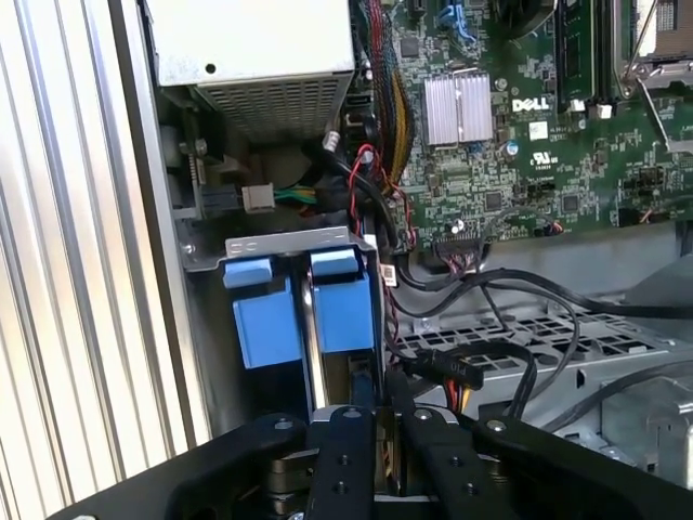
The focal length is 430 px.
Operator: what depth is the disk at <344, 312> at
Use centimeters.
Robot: 16.0 centimeters
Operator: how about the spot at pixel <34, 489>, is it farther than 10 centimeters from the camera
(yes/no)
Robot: yes
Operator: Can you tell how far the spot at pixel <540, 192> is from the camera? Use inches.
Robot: 12.0 inches
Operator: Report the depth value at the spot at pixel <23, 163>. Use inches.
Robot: 11.2 inches
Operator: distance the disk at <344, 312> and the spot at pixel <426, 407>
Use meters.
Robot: 0.049 meters
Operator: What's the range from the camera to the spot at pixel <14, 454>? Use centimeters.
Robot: 31.6 centimeters
